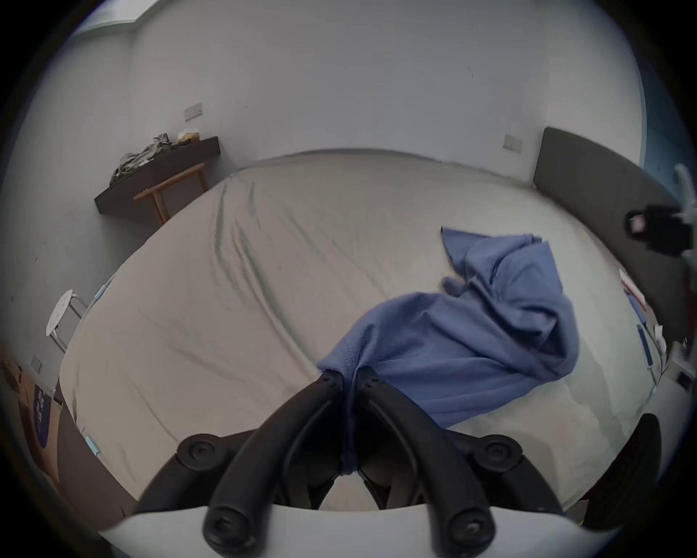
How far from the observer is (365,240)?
379mm

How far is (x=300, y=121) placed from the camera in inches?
39.00

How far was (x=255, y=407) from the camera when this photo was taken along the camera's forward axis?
17.1 centimetres

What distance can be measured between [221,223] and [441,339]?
1.777 ft

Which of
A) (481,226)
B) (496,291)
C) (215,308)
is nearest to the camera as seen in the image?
(496,291)

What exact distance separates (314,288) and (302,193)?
406mm

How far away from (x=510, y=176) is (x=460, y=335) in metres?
1.60

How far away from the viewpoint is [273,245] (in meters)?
0.37

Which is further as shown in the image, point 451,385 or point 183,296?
point 183,296

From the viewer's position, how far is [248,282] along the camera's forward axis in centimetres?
29.9

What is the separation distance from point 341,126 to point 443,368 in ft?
4.33

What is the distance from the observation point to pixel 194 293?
0.28m

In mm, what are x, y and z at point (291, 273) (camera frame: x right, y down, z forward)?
(-90, -11, 315)

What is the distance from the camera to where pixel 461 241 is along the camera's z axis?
0.36 m

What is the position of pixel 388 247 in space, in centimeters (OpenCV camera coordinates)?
(7.0, -5.8, 36.2)

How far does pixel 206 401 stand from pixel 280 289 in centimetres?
18.1

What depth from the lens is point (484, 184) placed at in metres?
0.77

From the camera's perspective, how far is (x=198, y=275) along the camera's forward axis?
0.32m

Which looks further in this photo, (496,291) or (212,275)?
(212,275)

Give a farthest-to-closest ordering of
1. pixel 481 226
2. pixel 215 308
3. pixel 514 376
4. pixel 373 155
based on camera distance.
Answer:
pixel 373 155 > pixel 481 226 > pixel 215 308 > pixel 514 376

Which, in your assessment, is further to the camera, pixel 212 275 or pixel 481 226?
pixel 481 226

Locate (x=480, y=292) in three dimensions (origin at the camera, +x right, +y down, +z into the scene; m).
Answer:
(0.168, 0.016, 0.228)

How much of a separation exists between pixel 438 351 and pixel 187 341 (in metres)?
0.32
